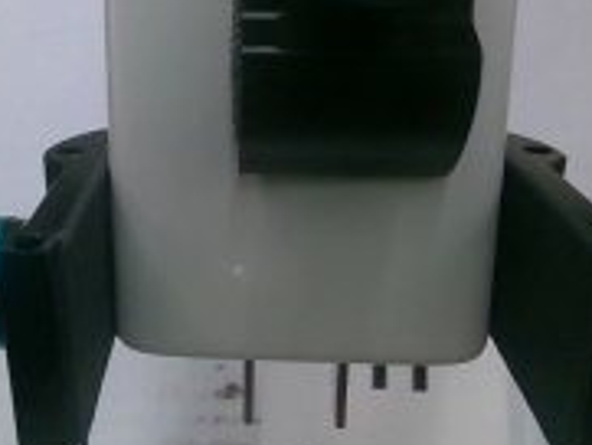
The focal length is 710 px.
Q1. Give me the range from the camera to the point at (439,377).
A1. Roughly 25.6 centimeters.

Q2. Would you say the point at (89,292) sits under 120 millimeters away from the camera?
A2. Yep.

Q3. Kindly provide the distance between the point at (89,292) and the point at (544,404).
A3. Roughly 5.4 centimeters.

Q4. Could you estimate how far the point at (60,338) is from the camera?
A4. Roughly 7.2 centimeters.

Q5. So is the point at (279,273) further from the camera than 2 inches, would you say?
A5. Yep.

